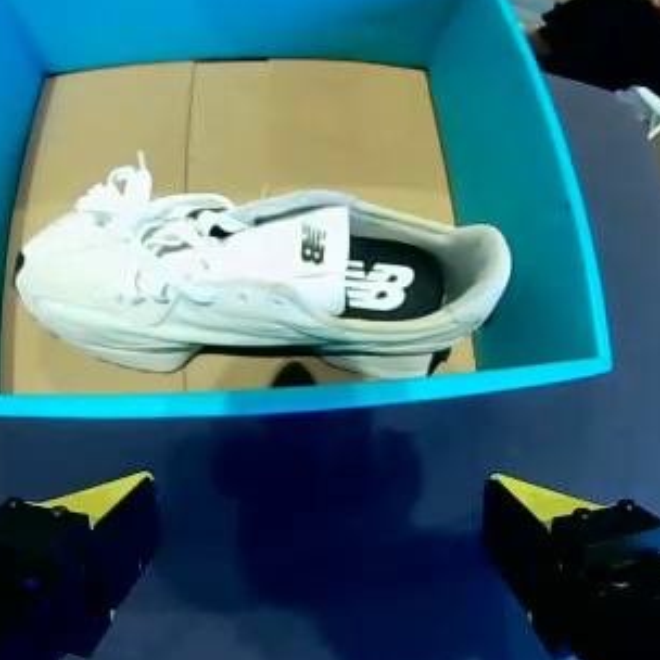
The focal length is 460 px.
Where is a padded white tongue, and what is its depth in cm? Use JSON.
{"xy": [300, 250], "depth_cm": 20.9}
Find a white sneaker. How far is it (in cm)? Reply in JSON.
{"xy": [146, 281], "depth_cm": 21.2}
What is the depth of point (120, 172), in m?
0.234
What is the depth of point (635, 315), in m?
0.375
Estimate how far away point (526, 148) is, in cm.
24.9
